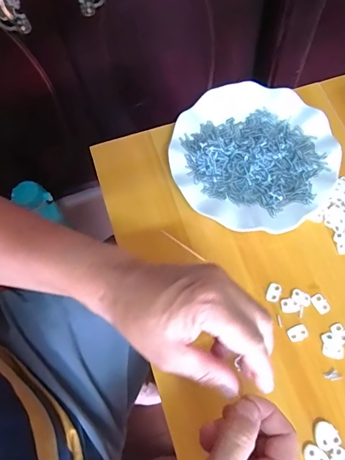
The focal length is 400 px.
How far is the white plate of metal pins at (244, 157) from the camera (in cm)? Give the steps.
Edge pixels: (168, 157), (341, 157)
Real span ≈ 19.7 cm
Apparent span = 341 − 168 = 173 px
Distance = focal length × real span / apparent span = 400 × 19.7 / 173 = 45.5 cm
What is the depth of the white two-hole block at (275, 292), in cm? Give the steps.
Edge pixels: (273, 282), (273, 303)
Real span ≈ 2.1 cm
Apparent span = 303 − 282 = 21 px
Distance = focal length × real span / apparent span = 400 × 2.1 / 21 = 40.0 cm
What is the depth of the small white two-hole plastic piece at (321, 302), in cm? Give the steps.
Edge pixels: (314, 294), (327, 312)
Real span ≈ 2.2 cm
Apparent span = √((327 − 314)² + (312 − 294)²) = 22 px
Distance = focal length × real span / apparent span = 400 × 2.2 / 22 = 40.0 cm
